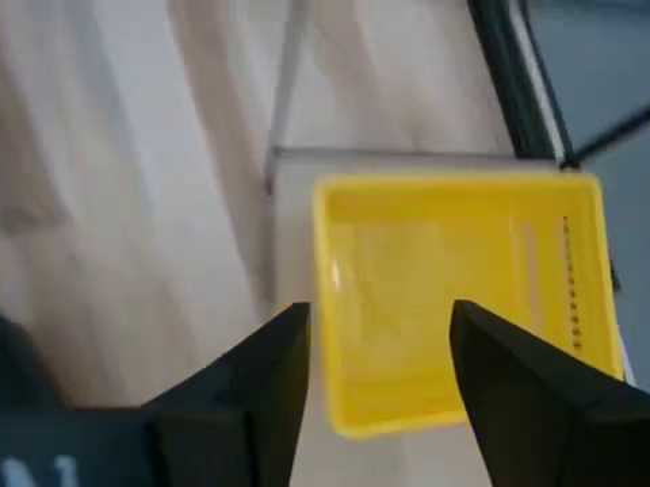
From the camera, how far is the spot at pixel (x=285, y=135), in m? Roughly 0.307 m.
From the camera, how far is the spot at pixel (x=65, y=150), in m? Roughly 0.280 m.
From the camera, how far is the spot at pixel (x=470, y=351), in m? Roughly 0.091 m.
From the camera, how far is the spot at pixel (x=435, y=451), in m? Roughly 0.256 m.
From the camera, how far is the spot at pixel (x=622, y=434), in m? Roughly 0.049 m.
From the camera, how far is the spot at pixel (x=429, y=85), in m? Roughly 0.332 m.
I need the actual distance from the spot at pixel (x=429, y=85) to the spot at pixel (x=622, y=434), not the on-screen one. [m] Roughly 0.321 m.
Find the real distance, not the image one, between the spot at pixel (x=65, y=150) and the spot at pixel (x=435, y=451). [m] Roughly 0.294 m.
